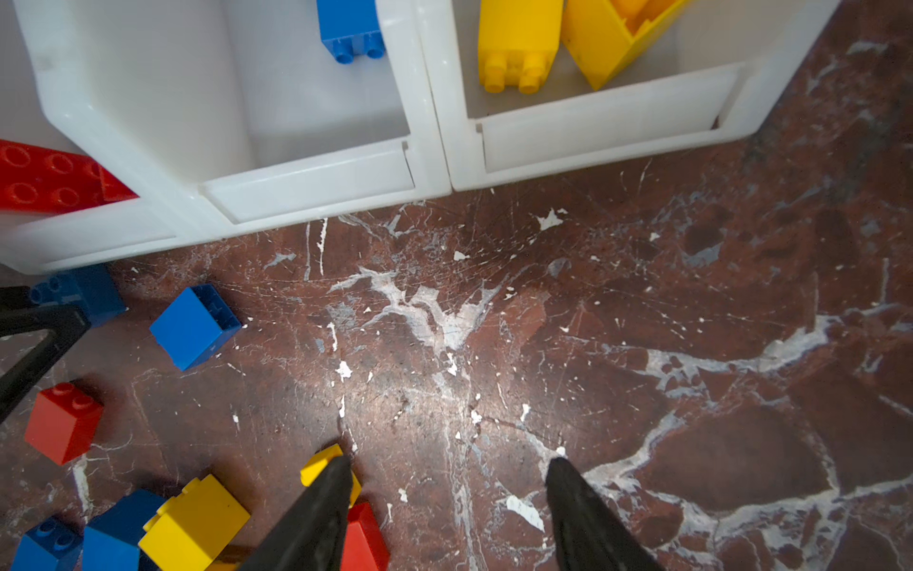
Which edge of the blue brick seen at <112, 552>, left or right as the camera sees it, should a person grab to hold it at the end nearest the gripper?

Right

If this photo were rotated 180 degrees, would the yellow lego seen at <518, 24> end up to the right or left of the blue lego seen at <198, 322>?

Left

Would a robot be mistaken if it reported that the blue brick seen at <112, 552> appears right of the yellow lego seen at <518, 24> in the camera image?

Yes

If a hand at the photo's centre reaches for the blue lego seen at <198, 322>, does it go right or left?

Left

